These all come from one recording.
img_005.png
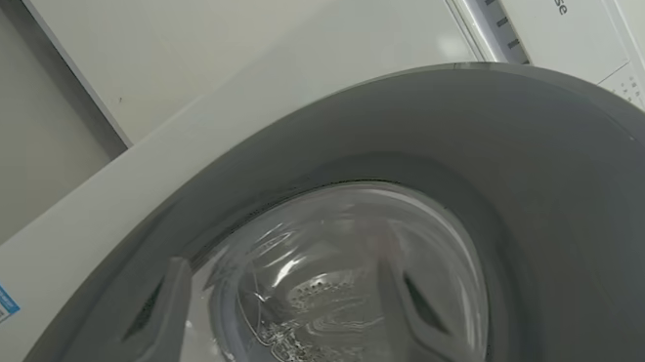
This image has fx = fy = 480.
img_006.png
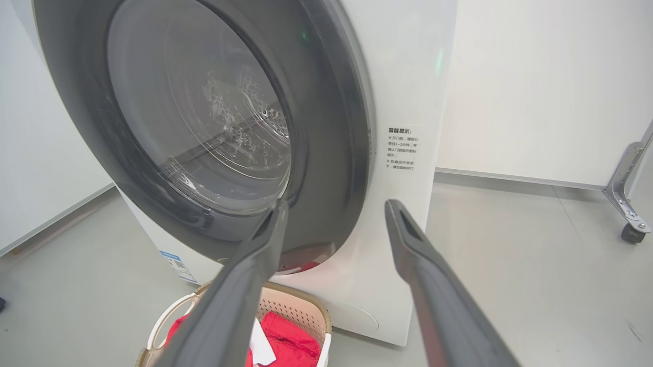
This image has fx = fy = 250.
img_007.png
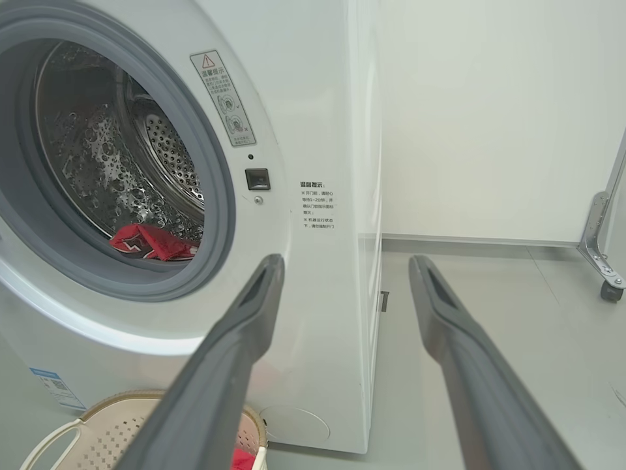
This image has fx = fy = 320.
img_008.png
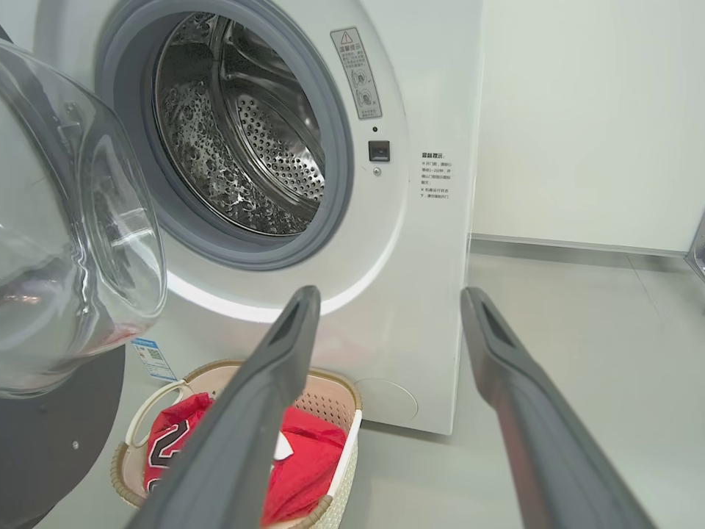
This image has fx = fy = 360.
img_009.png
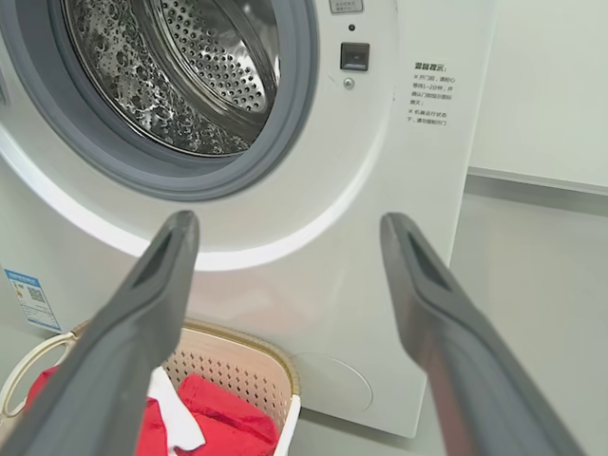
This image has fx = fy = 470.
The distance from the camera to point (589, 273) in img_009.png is 81.8 cm.
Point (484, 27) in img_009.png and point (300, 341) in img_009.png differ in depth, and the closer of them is point (484, 27) in img_009.png.
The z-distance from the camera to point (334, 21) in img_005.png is 37.8 cm.
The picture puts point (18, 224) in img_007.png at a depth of 38.1 cm.
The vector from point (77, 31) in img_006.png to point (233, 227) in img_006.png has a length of 28.8 cm.
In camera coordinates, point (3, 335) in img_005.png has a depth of 46.6 cm.
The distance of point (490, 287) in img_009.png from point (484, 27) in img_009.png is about 57.9 cm.
